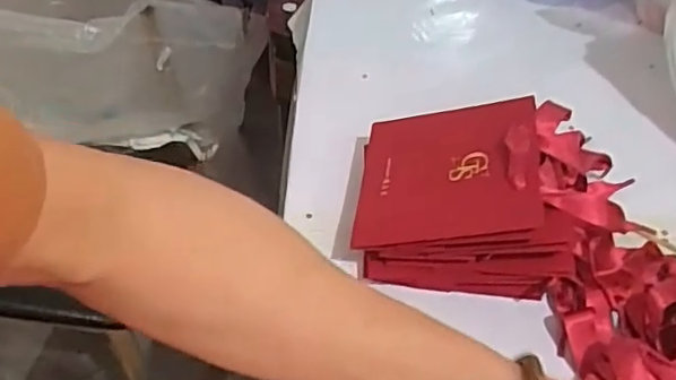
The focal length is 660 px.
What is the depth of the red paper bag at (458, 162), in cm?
51.3
